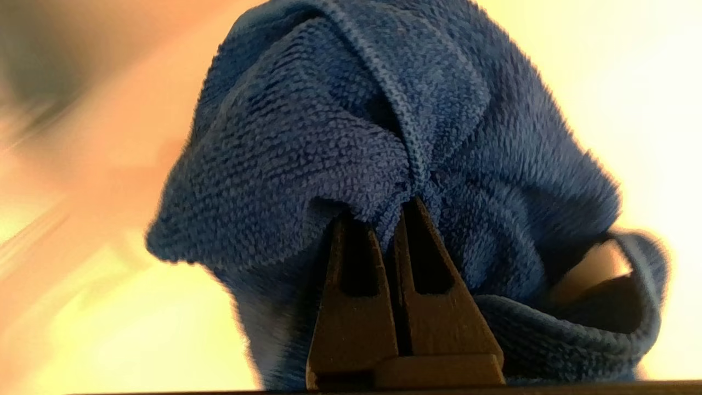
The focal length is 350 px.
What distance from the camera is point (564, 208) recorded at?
12.9 cm

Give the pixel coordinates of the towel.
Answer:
(351, 125)

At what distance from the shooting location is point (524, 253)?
0.125 meters

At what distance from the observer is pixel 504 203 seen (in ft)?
0.408

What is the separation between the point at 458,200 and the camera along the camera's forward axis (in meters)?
0.124
